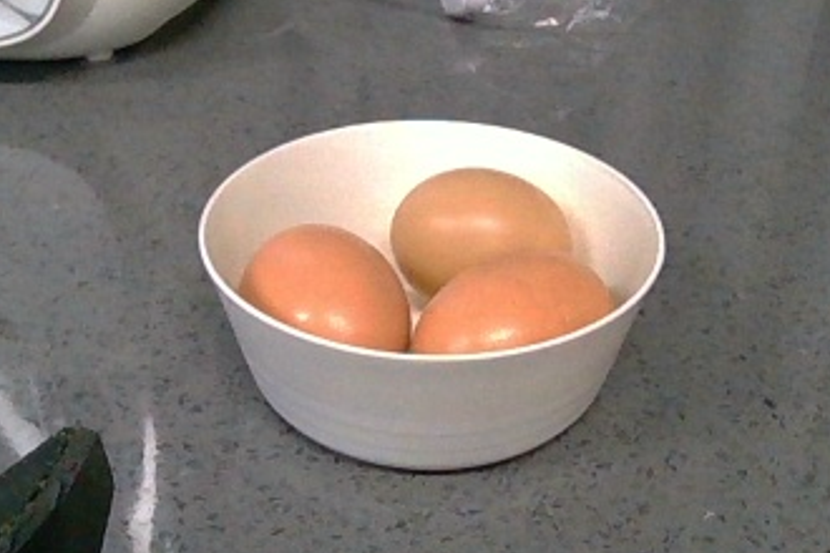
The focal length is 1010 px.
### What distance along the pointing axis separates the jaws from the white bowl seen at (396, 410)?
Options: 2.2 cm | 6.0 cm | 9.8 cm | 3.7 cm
9.8 cm

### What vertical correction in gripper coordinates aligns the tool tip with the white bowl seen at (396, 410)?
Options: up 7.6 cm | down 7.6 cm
down 7.6 cm

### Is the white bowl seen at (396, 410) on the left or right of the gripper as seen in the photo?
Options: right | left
left

